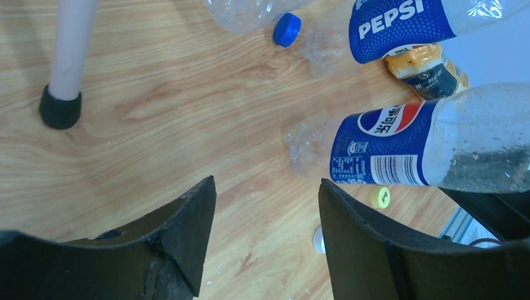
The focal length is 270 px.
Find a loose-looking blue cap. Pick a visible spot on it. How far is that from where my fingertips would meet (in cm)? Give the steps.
Where the fingertips would meet: pixel (267, 184), depth ≈ 14.9 cm
Loose-looking blue cap: pixel (286, 29), depth ≈ 25.7 cm
Ahead = object depth − fingertip depth = 25.7 − 14.9 = 10.8 cm
Right of the fingertips ≈ 1.7 cm
Down from the fingertips ≈ -13.5 cm
Distance = √(ahead² + right² + down²) = √(10.8² + 1.7² + (-13.5)²) = 17.4 cm
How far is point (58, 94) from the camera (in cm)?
14.3
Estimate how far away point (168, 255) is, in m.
0.075
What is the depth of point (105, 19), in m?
0.184
